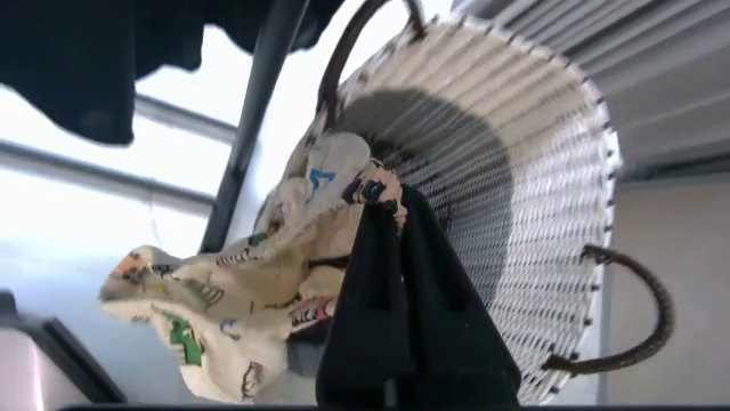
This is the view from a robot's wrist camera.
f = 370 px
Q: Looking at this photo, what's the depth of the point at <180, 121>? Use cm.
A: It's roughly 64.4 cm from the lens.
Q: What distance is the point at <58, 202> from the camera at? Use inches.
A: Close to 22.3 in.
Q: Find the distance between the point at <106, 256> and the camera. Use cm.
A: The point at <106, 256> sits about 58.8 cm away.
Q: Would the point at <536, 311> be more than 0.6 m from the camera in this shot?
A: No.
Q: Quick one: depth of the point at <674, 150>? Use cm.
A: 102.9 cm from the camera.
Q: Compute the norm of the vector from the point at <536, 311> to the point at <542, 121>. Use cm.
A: About 27.4 cm apart.
